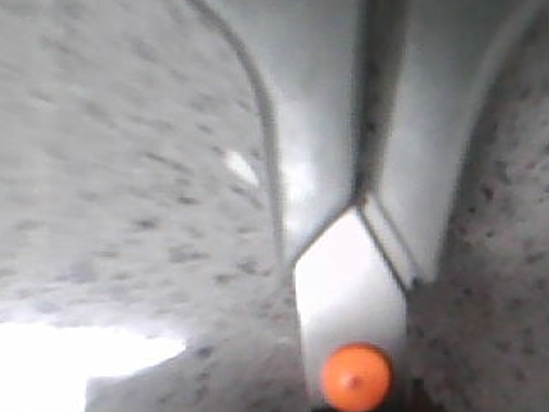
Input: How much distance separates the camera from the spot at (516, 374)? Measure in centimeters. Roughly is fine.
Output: 15 centimeters
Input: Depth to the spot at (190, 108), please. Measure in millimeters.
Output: 149 millimeters
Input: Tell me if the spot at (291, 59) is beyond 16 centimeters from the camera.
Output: no
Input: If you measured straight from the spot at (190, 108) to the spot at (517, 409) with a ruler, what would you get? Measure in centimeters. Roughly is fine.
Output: 8 centimeters
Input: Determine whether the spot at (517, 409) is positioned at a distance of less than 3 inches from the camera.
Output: no
